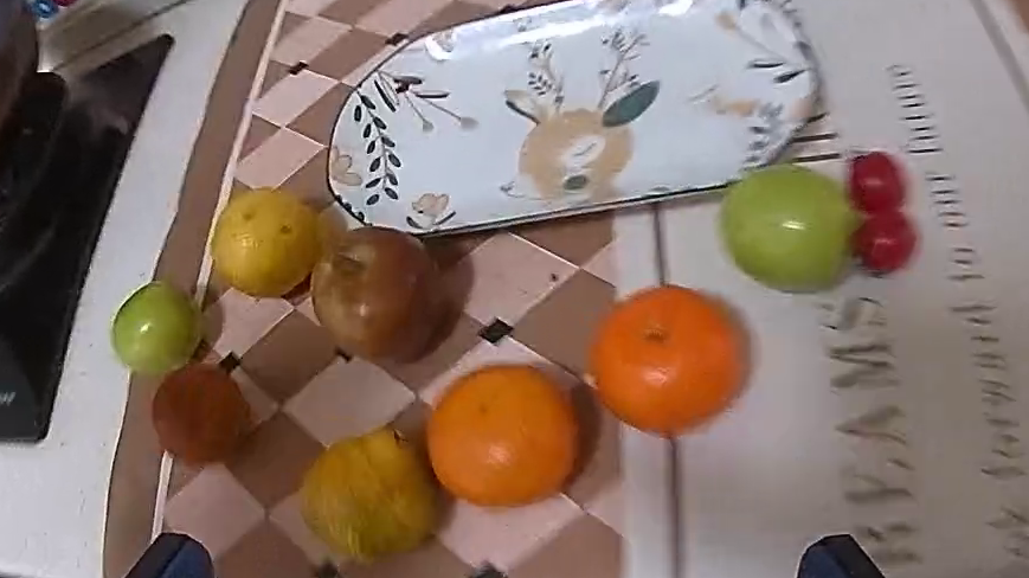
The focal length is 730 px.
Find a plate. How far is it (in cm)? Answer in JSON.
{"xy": [616, 98], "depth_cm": 38.3}
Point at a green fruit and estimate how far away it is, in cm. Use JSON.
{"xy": [788, 222], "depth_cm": 27.8}
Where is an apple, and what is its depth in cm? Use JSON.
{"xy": [373, 286], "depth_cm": 32.6}
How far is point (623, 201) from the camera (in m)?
0.329
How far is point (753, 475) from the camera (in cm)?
28.5
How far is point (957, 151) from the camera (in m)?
0.312
